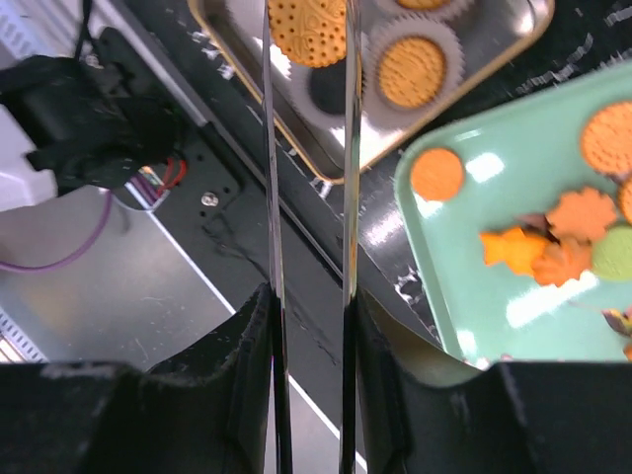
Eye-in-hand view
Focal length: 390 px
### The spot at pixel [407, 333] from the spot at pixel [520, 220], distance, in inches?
10.2

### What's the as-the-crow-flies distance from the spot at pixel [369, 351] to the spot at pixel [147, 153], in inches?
12.2

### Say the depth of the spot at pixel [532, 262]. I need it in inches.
11.7

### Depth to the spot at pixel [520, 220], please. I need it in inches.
12.2

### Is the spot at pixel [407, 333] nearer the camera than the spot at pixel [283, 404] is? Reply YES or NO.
YES

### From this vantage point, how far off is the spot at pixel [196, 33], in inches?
13.5

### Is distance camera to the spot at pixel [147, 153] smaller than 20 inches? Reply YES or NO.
YES

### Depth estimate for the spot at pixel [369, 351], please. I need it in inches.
3.3

